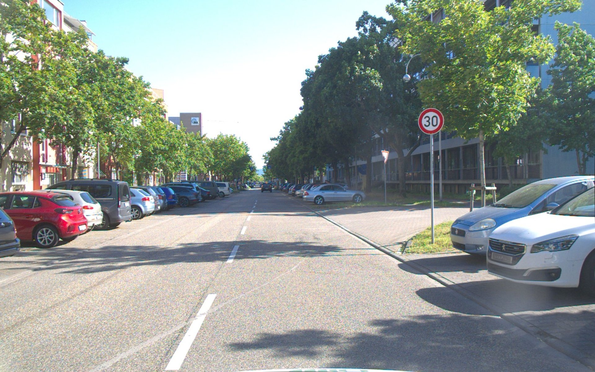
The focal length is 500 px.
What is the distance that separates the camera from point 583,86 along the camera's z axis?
1062 inches

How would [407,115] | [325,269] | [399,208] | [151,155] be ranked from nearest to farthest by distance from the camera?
[325,269] → [399,208] → [407,115] → [151,155]

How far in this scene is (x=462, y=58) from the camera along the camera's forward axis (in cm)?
1303

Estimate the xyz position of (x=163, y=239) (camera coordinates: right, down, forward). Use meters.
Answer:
(-4.23, 1.63, 15.24)

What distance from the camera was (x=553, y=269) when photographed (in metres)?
6.43

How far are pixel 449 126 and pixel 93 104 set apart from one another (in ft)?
67.2

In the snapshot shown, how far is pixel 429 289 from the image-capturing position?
295 inches

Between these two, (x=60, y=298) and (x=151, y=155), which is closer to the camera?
(x=60, y=298)

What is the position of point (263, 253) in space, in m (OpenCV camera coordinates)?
(-0.89, 1.55, 11.56)

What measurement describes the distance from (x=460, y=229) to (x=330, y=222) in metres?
11.6

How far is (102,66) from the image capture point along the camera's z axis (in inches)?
1250

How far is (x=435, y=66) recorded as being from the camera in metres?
13.8

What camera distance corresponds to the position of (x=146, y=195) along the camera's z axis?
24026 millimetres

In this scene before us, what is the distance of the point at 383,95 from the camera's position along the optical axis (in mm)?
31489

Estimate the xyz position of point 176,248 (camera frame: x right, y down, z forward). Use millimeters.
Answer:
(-3254, 1609, 12964)

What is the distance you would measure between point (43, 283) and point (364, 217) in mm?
15313

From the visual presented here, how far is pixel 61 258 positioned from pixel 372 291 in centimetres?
785

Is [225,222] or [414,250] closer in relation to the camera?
[414,250]

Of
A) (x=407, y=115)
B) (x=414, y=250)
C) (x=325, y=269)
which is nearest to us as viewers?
(x=325, y=269)

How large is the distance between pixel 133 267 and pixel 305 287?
4123 millimetres

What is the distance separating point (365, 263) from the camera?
32.8 feet

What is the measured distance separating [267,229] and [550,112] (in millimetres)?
19021

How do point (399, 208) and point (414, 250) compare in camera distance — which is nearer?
point (414, 250)
